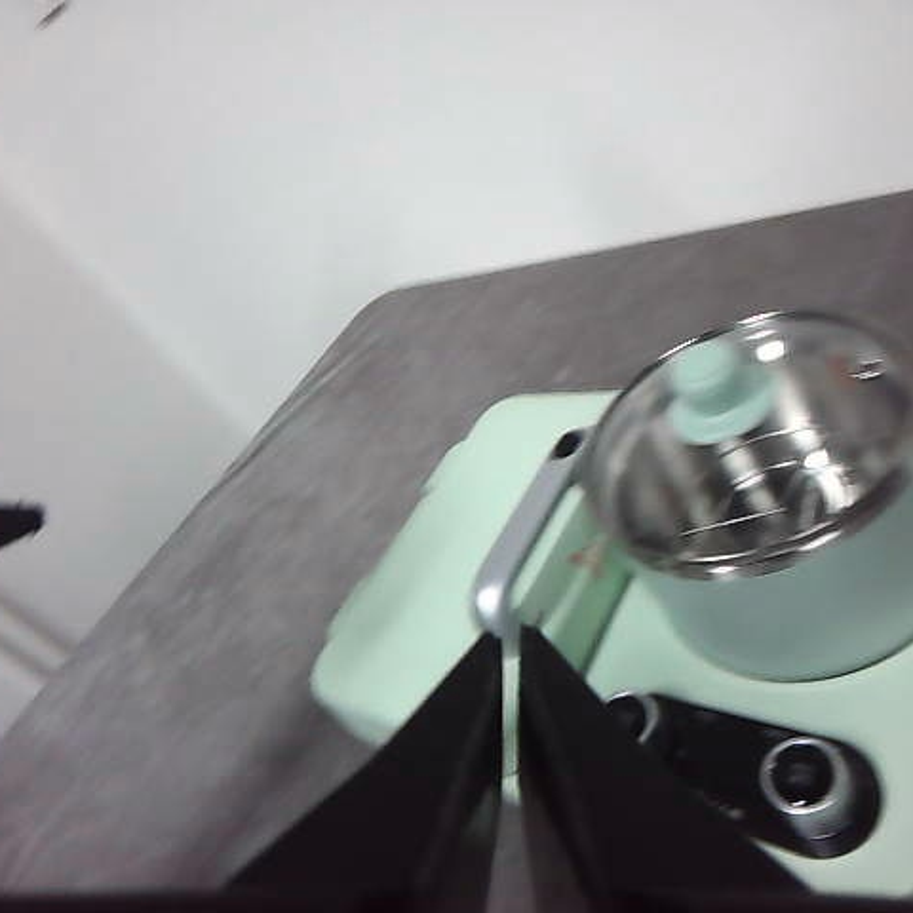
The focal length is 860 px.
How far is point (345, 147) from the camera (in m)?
0.984
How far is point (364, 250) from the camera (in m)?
1.114
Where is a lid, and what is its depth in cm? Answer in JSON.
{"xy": [771, 432], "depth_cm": 38.2}
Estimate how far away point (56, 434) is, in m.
1.495
